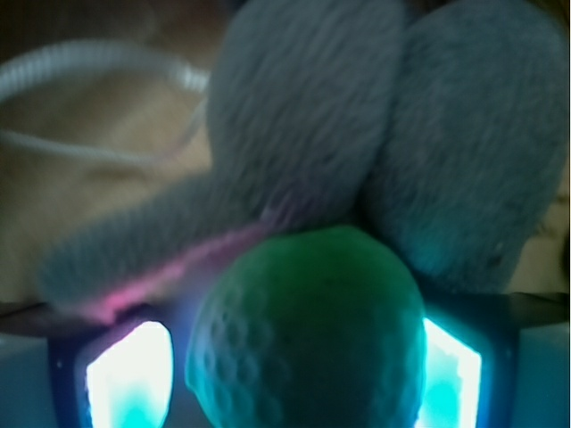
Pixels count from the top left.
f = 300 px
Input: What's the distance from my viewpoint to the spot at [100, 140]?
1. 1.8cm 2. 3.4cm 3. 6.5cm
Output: 3
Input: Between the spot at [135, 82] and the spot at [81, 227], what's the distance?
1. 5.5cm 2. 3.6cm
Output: 2
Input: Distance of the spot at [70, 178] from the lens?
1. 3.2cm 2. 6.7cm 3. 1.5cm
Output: 2
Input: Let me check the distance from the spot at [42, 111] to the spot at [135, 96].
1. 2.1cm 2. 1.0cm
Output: 1
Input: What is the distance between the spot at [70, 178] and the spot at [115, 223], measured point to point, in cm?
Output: 1.5cm
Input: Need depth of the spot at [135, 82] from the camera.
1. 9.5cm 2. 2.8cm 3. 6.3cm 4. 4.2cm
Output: 3
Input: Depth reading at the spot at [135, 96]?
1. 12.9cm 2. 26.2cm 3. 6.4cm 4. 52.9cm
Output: 3
